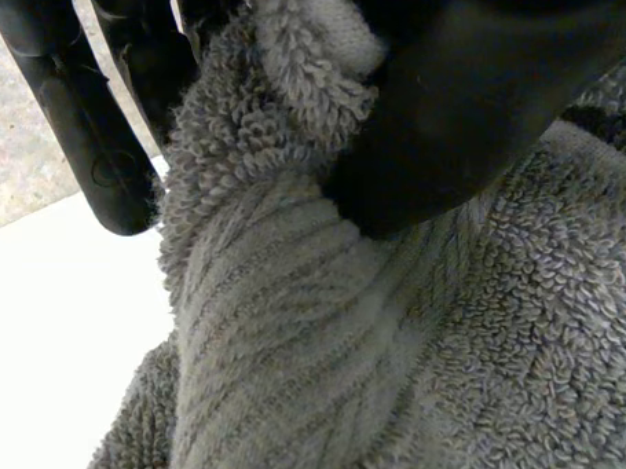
[request] the depth at the spot at (7, 171)? A rough figure will do.
[reply] That's 53 centimeters.
[request] Find the depth of the spot at (37, 329). A rough figure will do.
[reply] The depth is 35 centimeters.
[request] Along the viewing direction, how far away is the spot at (77, 245)? A rough figure will do.
[reply] Around 45 centimeters.
[request] Work out which of the spot at (6, 103) and the spot at (21, 317) is closer to the camera.
[reply] Looks like the spot at (21, 317).
[request] For this image, determine the depth of the spot at (73, 231). A rough figure will do.
[reply] I'd estimate 48 centimeters.
